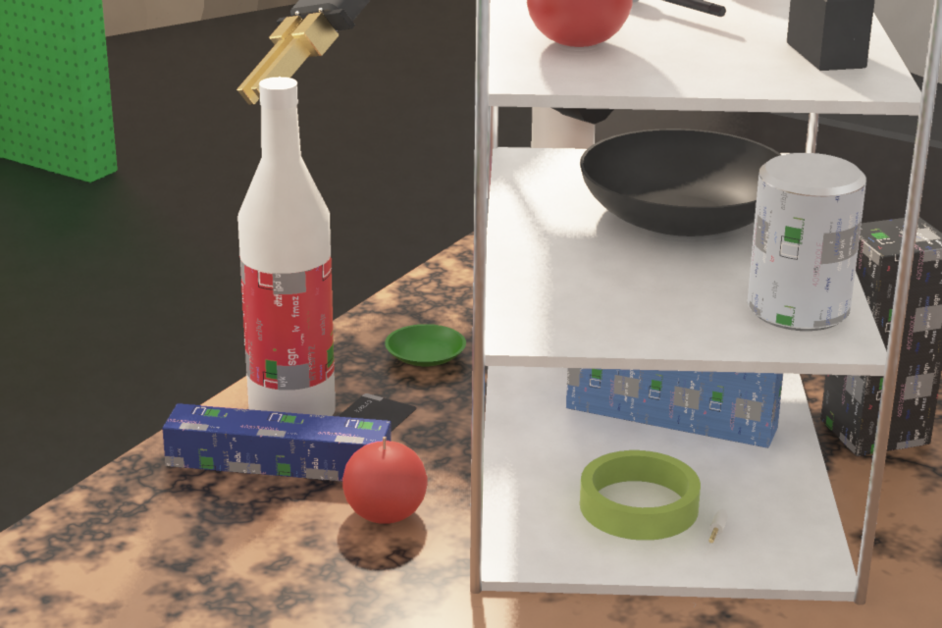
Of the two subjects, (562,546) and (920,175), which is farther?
(562,546)

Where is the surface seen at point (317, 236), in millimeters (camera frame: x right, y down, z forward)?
(-127, -63, 1409)

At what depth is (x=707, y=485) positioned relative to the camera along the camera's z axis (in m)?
1.388

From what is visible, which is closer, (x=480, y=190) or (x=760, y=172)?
(x=480, y=190)

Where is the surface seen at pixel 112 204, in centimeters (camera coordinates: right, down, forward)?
(-77.5, -23.6, 369.5)

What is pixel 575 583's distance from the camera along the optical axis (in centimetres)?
126.5

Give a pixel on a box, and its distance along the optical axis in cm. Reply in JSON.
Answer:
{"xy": [266, 441], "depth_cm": 139.5}

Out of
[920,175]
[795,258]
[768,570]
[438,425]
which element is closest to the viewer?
[920,175]

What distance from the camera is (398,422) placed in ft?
4.882

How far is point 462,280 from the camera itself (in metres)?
1.748

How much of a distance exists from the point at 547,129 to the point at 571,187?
357mm

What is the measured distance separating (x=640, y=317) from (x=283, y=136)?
0.342m

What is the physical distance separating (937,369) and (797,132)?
1.641 feet

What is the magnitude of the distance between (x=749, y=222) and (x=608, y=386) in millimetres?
214

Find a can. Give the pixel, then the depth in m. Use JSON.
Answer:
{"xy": [806, 240], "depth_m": 1.183}

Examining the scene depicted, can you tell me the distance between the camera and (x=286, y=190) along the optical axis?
1.391m

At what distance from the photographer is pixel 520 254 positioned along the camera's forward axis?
4.364ft

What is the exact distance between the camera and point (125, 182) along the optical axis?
3810 millimetres

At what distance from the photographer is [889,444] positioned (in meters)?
1.451
